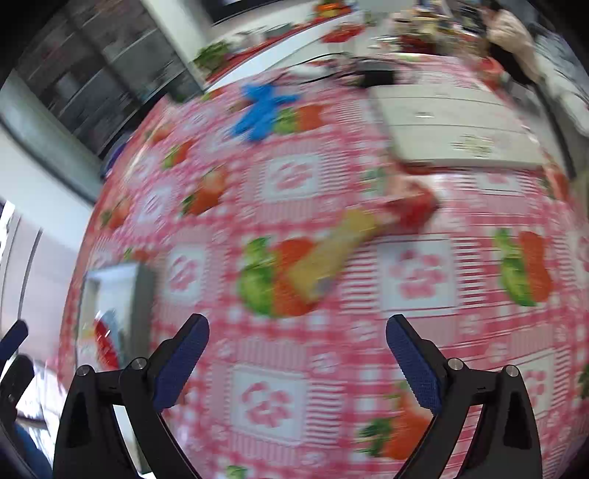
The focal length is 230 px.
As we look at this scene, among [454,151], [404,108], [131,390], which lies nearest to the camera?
[131,390]

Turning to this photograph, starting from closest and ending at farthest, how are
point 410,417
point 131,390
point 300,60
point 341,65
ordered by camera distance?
1. point 131,390
2. point 410,417
3. point 341,65
4. point 300,60

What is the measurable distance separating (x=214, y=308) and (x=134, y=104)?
1.620 meters

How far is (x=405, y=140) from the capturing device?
219 mm

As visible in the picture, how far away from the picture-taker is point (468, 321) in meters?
0.144

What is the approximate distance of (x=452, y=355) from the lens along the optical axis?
0.455 ft

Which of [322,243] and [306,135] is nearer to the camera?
[322,243]

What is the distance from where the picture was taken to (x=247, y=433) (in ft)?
0.521

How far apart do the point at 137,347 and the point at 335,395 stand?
0.740 feet

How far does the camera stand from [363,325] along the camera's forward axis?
0.172 meters

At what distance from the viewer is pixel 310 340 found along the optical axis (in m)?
0.181

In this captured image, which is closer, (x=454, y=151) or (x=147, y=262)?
(x=454, y=151)

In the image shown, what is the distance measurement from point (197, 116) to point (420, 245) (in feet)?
1.753

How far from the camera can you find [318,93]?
1.061 feet

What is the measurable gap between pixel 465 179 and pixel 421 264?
11.9 centimetres

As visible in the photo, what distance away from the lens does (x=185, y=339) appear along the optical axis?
8.1 cm

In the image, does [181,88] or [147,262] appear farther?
[181,88]

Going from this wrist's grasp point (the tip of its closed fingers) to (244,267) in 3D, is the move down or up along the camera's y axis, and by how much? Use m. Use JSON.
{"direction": "up", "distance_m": 0.021}

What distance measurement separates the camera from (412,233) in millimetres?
188

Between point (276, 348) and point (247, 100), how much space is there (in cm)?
45.1

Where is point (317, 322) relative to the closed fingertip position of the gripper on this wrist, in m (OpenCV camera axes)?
(0.017, 0.023, 0.055)

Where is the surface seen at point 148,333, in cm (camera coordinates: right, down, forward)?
(-18.5, 10.1, 22.7)

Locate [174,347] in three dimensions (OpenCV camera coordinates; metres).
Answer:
(-0.048, 0.037, 0.074)

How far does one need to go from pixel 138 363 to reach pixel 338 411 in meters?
0.155

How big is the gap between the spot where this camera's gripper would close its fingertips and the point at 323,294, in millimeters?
67

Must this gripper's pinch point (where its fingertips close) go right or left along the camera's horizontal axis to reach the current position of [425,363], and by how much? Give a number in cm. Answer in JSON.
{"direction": "right", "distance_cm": 4.6}

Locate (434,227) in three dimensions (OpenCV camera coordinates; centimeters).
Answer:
(12.8, -2.3, 18.3)
